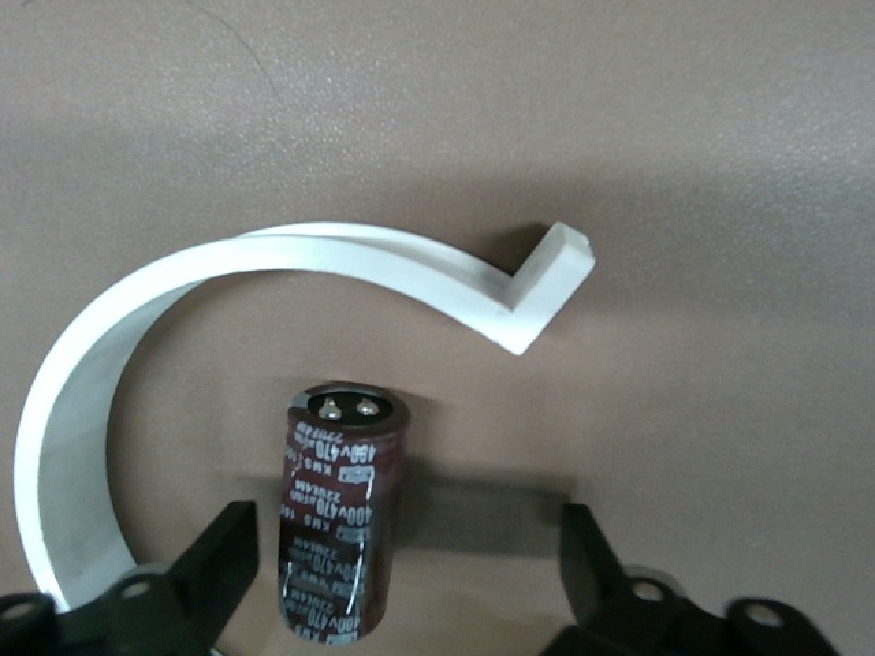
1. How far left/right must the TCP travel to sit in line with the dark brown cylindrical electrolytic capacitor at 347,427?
1.1 cm left
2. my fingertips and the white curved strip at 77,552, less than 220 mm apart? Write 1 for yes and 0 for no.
1
